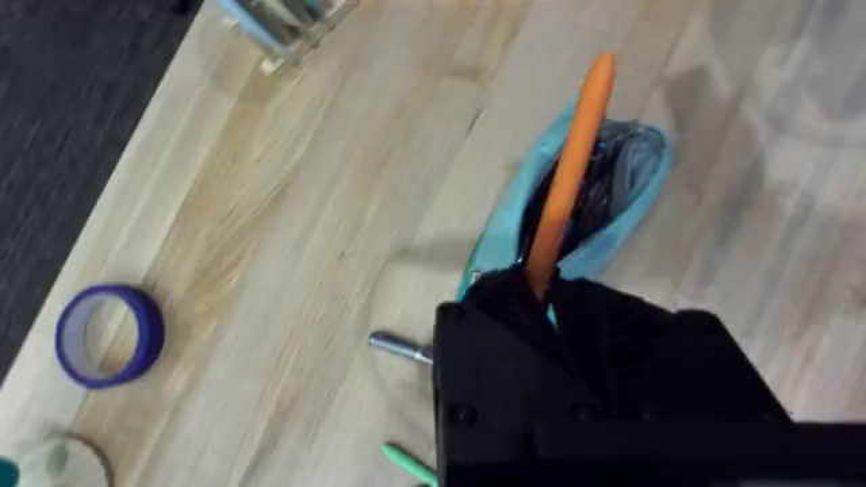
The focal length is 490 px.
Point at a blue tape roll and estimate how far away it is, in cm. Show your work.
Position in the image: (79, 365)
Edges: (56, 336), (163, 336)
Size in pixels = 163 - 56 = 107 px
Physical size ~ 10.3 cm
Depth = focal length * physical size / size in pixels = 490 * 10.3 / 107 = 47.2 cm
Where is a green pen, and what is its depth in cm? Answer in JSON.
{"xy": [403, 460], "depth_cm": 43.1}
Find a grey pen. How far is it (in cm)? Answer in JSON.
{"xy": [383, 340], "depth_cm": 44.0}
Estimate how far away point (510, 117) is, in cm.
45.7
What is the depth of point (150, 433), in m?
0.472
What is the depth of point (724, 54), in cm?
43.7
